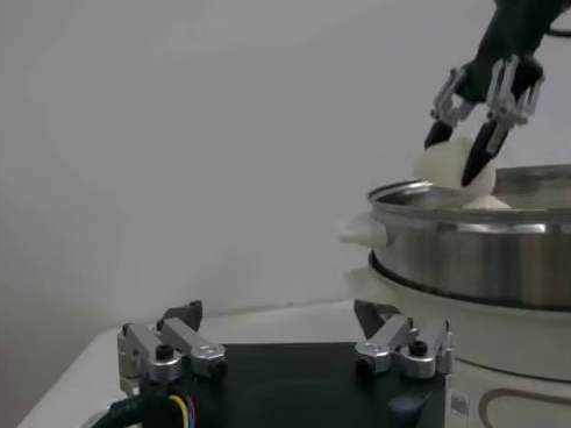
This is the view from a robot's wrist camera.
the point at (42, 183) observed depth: 636 mm.
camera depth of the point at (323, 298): 707 mm.
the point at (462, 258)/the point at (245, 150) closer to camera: The point at (462, 258).
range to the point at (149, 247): 670 mm.
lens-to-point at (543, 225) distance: 272 mm.
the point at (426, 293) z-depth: 325 mm.
